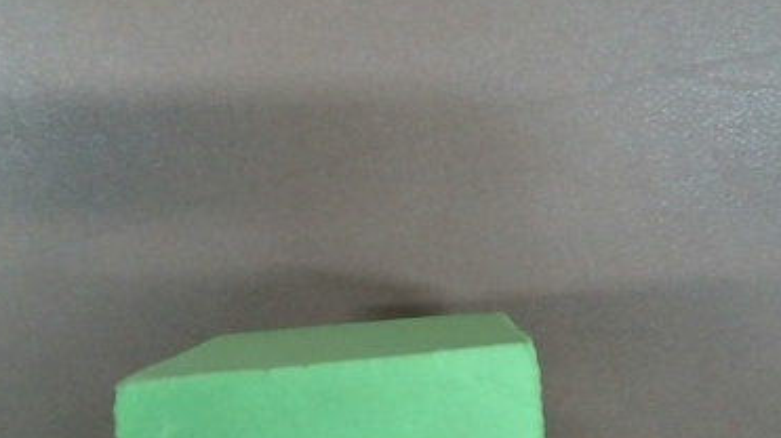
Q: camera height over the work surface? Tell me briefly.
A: The camera is at 204 millimetres.
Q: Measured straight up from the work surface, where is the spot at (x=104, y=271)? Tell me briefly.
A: Its height is 0 millimetres.
